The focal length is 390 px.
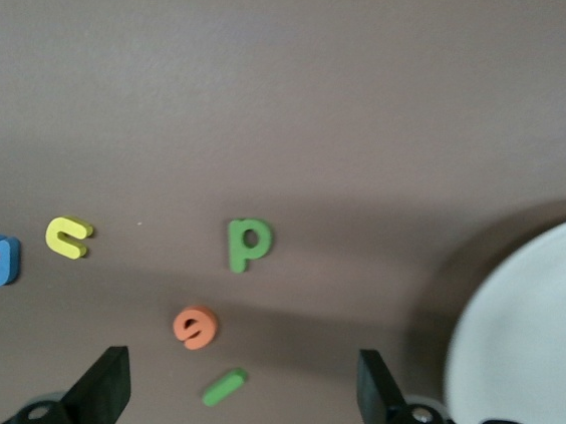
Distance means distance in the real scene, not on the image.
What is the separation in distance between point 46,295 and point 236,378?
136 millimetres

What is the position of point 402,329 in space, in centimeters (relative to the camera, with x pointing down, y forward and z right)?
(7.3, 24.1, 7.4)

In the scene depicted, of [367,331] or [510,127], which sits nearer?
[510,127]

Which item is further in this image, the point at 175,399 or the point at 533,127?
the point at 175,399

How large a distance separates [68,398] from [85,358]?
0.166 metres

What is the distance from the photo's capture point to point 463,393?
229mm

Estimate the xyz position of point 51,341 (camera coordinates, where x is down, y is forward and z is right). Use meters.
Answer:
(0.087, 0.255, -0.156)

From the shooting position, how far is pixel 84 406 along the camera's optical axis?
112 mm

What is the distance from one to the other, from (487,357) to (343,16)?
21.3 cm

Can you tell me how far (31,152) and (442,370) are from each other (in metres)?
0.289

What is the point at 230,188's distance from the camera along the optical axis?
0.232 meters

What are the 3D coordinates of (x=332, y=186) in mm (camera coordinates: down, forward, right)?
(-15, 229, 29)

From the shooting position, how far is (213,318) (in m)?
0.243

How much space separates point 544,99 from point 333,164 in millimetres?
120

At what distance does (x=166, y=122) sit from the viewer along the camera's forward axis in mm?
227

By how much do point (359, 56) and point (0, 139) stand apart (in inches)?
8.71

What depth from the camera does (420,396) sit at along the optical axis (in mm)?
247

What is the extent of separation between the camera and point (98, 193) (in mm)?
236

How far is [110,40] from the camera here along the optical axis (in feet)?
0.726

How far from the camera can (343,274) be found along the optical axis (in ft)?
0.779
